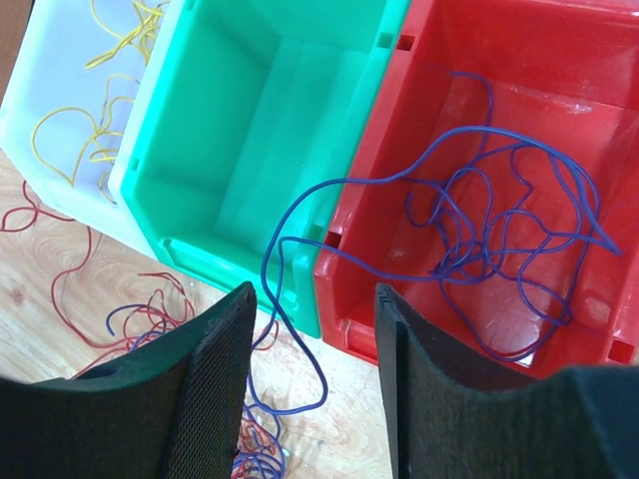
Input: Now find how far the red bin located at (613, 81) is from the surface at (517, 40). (in centimeters) Round it. Digits only.
Output: 5
Input: distance camera the red bin located at (613, 81)
(in centimeters) Round it. Digits only.
Output: 19
Input: Which sits further from the lens, the surface at (357, 91) or the surface at (403, 345)?
Output: surface at (357, 91)
Input: At what distance from the camera does the surface at (475, 37) appear? (in centimeters) Round it. Digits only.
Output: 20
Input: Is the surface at (327, 404) more than 20 cm from where the picture was taken? (Y/N)
Output: Y
Input: Is the surface at (328, 194) nearer than 10 cm to the camera or not? (Y/N)
Output: N
Input: How far does the camera sit from the surface at (372, 217)? (in centimeters) Round it. Digits only.
Output: 20
Input: depth from camera for the surface at (517, 40)
(in centimeters) Round it. Digits only.
Output: 19
